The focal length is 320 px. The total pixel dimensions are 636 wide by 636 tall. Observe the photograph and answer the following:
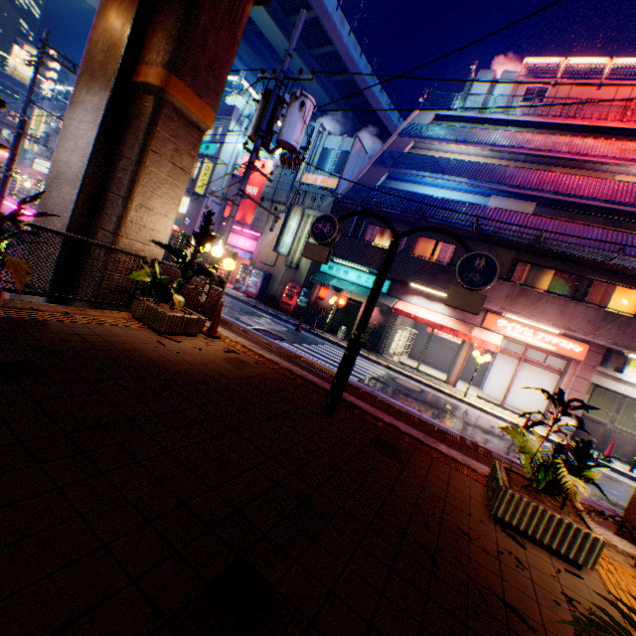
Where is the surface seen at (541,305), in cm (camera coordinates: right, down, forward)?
(941, -52, 1341)

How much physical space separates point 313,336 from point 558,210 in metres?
14.0

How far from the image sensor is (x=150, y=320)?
20.1 feet

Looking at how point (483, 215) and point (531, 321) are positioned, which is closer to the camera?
point (531, 321)

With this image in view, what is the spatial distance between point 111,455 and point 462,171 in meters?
20.2

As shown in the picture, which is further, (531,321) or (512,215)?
(512,215)

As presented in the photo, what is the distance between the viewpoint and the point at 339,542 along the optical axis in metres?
2.60

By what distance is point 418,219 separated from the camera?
16.0 meters

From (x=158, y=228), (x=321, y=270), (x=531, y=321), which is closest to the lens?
(x=158, y=228)

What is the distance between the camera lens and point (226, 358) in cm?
622

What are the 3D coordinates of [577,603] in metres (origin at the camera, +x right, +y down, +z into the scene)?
(2.43, 2.67, 2.97)

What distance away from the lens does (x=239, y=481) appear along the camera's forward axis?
287 cm

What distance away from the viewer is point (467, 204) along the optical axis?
16.0 metres

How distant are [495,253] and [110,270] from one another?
15.9 m

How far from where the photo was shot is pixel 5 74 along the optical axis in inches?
1845

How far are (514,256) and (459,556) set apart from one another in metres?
15.5

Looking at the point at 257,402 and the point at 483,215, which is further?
the point at 483,215

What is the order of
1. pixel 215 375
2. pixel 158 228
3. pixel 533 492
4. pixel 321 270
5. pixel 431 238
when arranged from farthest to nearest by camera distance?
pixel 321 270 > pixel 431 238 > pixel 158 228 > pixel 215 375 > pixel 533 492

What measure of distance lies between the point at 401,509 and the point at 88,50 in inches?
416

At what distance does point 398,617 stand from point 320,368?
7075mm

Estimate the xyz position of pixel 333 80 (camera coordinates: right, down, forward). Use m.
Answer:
(1.70, -26.13, 35.06)

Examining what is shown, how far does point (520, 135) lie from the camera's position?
742 inches

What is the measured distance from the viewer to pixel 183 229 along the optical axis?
25.0m
